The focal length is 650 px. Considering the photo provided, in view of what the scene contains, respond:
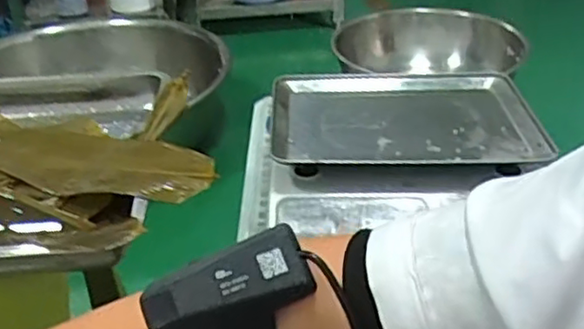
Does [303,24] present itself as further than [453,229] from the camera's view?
Yes

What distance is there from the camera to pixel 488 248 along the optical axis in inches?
9.68

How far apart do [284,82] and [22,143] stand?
0.373m

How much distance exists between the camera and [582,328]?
0.221 m

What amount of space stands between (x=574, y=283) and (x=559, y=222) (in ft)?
0.070

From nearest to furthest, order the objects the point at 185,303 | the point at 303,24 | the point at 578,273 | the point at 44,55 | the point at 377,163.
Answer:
the point at 578,273 → the point at 185,303 → the point at 377,163 → the point at 44,55 → the point at 303,24

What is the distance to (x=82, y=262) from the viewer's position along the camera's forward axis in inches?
22.21

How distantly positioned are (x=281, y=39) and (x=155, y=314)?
221.5 centimetres

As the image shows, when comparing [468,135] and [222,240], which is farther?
[222,240]

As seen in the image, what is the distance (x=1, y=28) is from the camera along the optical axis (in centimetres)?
243.2

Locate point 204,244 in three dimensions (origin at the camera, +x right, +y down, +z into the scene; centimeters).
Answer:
(-20.8, 19.0, 154.6)

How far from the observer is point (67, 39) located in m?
1.890

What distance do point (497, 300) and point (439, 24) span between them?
0.997m

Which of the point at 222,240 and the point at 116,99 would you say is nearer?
the point at 116,99

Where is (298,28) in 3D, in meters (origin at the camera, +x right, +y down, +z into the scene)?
(0.025, -0.527, 2.514)

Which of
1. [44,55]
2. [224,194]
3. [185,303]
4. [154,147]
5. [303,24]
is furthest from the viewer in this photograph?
[303,24]

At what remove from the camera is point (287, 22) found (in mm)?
2496

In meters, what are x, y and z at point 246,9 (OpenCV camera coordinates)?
(-0.167, -0.570, 2.373)

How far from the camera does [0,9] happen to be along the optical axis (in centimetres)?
238.1

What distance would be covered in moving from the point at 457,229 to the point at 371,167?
0.492 metres

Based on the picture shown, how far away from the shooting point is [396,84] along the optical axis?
0.940 m

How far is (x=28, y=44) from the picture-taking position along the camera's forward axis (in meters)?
1.738

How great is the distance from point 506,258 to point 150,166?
1.516 ft
